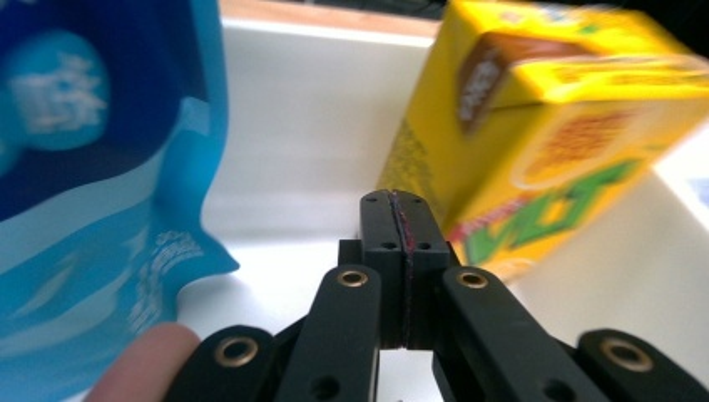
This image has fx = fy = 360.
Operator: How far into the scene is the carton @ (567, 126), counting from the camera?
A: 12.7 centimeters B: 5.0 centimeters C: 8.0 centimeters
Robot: C
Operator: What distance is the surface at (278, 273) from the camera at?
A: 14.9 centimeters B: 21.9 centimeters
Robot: A
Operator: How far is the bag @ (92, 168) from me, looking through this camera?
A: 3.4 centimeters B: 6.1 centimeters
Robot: B
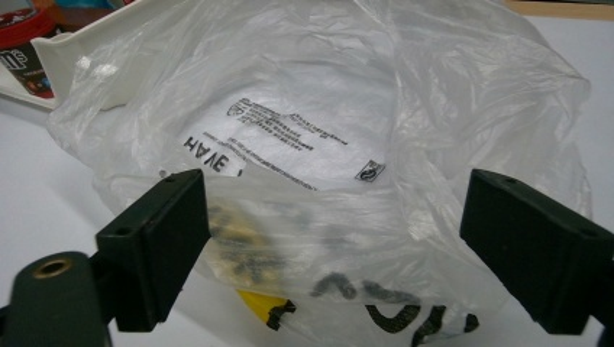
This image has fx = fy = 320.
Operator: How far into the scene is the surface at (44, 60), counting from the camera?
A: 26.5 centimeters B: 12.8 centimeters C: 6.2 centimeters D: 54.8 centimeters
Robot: A
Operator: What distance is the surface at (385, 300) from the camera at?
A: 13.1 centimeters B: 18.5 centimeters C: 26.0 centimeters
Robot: A
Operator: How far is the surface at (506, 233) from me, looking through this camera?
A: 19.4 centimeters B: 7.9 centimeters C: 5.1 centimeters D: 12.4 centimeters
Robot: B
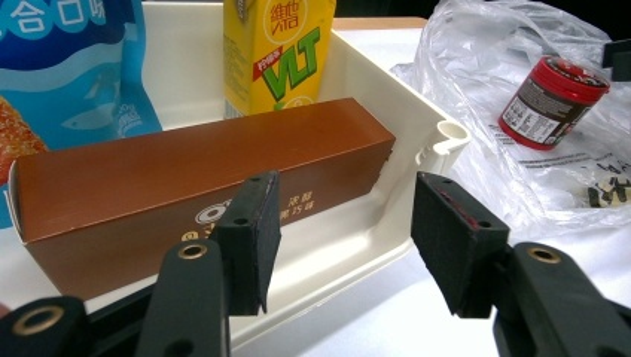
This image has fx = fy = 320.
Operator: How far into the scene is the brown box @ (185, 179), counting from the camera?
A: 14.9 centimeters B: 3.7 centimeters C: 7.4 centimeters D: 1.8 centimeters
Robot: A
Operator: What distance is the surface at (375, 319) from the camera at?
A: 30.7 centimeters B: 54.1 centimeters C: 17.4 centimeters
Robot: C
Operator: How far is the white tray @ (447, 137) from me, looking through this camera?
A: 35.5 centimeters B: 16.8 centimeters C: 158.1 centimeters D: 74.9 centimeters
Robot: B
